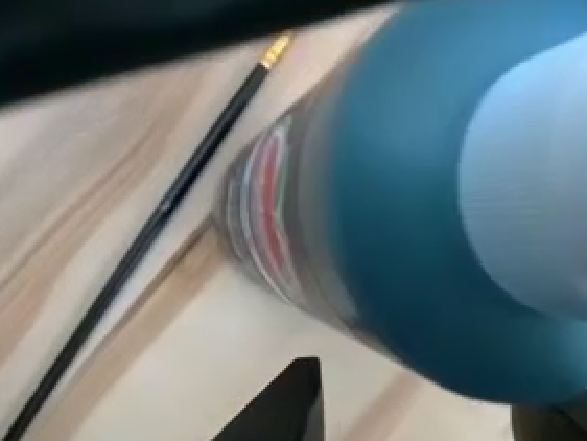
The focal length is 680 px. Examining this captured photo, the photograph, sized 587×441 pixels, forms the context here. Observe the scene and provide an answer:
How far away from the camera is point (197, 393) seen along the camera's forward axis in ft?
0.674

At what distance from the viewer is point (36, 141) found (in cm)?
19.6

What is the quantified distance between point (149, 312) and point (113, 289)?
0.012 m

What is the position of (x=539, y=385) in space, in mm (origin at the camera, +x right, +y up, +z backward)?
(26, -17, -68)

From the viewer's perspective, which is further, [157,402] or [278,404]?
[157,402]

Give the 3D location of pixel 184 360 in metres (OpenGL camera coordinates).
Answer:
(-0.032, -0.042, -0.205)

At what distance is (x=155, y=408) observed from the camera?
20.3 cm

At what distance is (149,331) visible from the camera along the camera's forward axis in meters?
0.202

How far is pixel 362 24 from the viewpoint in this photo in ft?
0.703

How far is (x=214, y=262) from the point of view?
0.676ft

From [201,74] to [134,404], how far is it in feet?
0.322

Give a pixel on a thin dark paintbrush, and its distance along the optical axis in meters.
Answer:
(132, 262), 0.201 meters

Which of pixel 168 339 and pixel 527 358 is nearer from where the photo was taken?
pixel 527 358

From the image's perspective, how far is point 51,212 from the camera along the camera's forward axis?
0.197 meters

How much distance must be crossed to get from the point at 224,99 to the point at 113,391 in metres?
0.091

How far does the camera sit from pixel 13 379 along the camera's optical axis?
0.195 metres

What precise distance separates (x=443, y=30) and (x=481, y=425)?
0.618ft

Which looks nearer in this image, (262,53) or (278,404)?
(278,404)

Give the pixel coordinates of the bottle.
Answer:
(544, 189)
